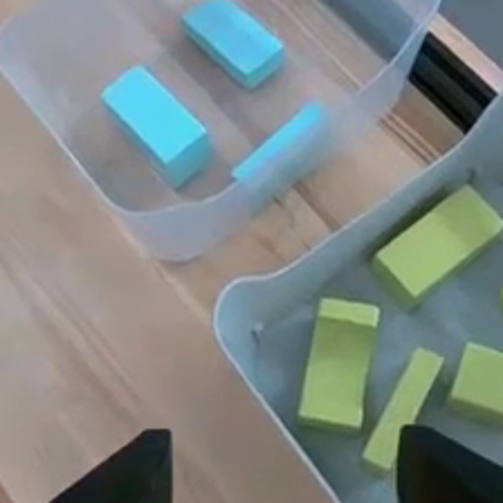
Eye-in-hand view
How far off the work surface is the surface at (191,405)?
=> ~0.0 centimetres.
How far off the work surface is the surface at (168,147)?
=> ~3.4 centimetres.
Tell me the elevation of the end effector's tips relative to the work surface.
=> ~26.4 centimetres.
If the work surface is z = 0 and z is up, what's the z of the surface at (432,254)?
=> ~3.1 centimetres.
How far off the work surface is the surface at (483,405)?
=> ~3.3 centimetres.
